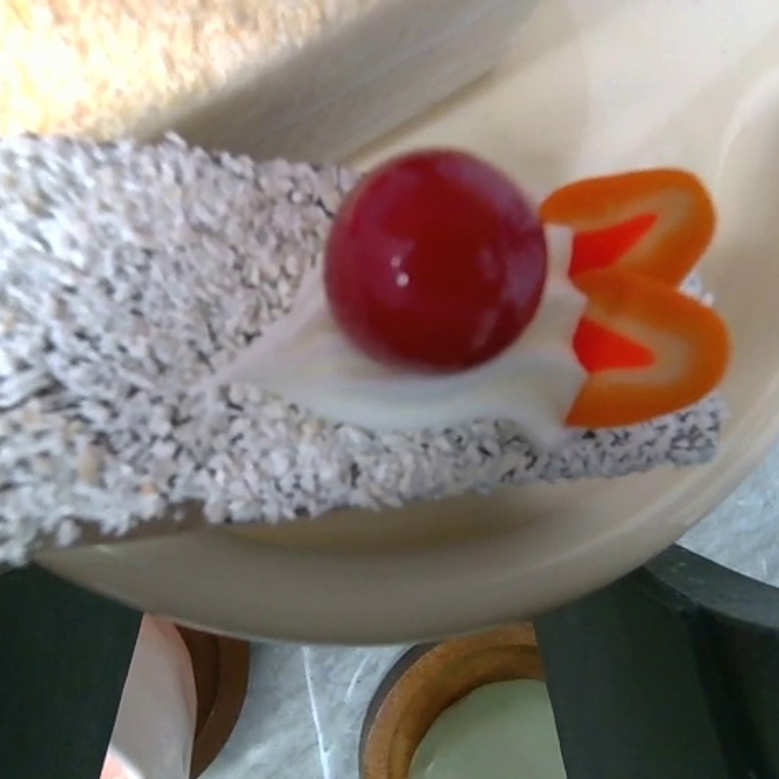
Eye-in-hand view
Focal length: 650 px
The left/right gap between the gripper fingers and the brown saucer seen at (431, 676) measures 30mm to the right.
